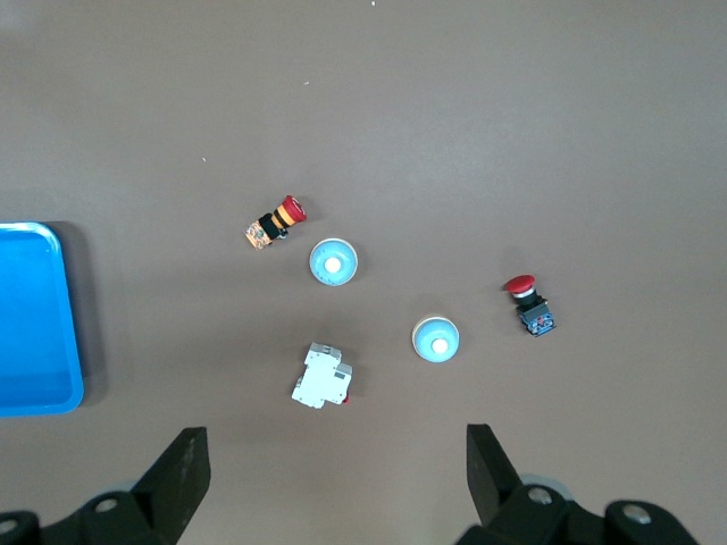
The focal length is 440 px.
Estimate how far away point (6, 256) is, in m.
0.594
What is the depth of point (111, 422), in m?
0.634
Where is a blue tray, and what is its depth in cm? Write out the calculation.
Location: (41, 383)
Opposite edges: (42, 225), (42, 413)
Apparent size = 413 - 225 = 188 px
Actual size ≈ 25.9 cm
Depth = focal length · actual size / apparent size = 440 · 25.9 / 188 = 60.6 cm
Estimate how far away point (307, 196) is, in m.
0.585
